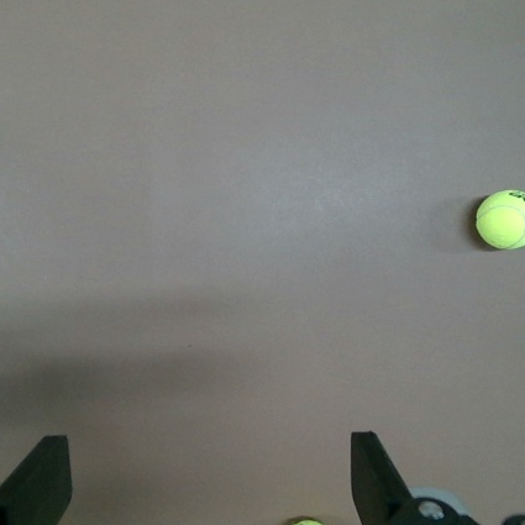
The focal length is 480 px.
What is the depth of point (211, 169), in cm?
57.0
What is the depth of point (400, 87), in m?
0.561
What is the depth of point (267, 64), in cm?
56.1
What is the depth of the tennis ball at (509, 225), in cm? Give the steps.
True size ≈ 6.4 cm
Edges: (509, 190), (509, 248)
Size in the image = 248 − 190 = 58 px
Depth = focal length × true size ÷ size in the image = 480 × 6.4 ÷ 58 = 53.0 cm
